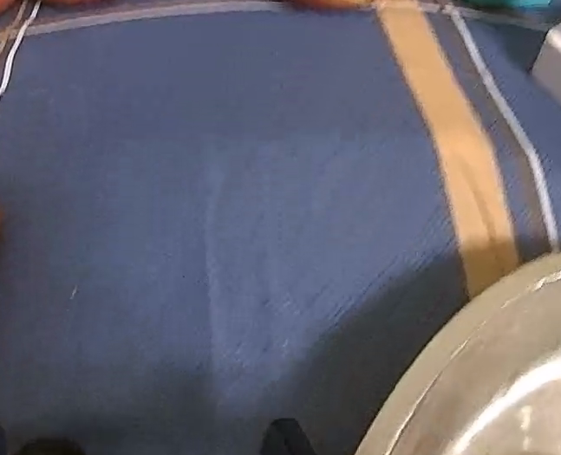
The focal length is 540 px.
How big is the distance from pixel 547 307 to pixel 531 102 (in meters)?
0.125

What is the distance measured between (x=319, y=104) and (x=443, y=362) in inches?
4.91

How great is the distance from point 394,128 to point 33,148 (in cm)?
15.1

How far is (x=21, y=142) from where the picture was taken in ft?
0.686

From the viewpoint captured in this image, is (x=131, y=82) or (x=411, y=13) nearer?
(x=131, y=82)

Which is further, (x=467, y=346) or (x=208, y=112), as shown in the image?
(x=208, y=112)

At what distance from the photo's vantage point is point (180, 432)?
150 mm

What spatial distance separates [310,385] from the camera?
0.526 feet

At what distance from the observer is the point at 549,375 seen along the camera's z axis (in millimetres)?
164

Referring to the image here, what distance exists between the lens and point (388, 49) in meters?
0.245

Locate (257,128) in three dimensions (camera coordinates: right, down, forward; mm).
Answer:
(-8, -40, 214)

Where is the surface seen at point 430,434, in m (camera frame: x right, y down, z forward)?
(0.046, 0.056, 0.140)

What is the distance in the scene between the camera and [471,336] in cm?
14.1

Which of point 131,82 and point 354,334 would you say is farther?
point 131,82

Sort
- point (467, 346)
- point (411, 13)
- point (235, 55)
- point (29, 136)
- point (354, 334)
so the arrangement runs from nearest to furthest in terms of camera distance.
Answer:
1. point (467, 346)
2. point (354, 334)
3. point (29, 136)
4. point (235, 55)
5. point (411, 13)

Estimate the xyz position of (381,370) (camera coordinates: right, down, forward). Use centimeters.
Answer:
(3.4, 4.4, 16.4)

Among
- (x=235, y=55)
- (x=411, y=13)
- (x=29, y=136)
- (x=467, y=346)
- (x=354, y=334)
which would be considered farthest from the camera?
(x=411, y=13)

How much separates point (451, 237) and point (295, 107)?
83 millimetres

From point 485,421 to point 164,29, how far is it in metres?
0.223

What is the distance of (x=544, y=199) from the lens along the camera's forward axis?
199 millimetres

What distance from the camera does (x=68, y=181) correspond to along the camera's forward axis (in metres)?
0.198

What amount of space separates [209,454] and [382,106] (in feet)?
0.508

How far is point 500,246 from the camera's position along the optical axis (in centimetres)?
18.9
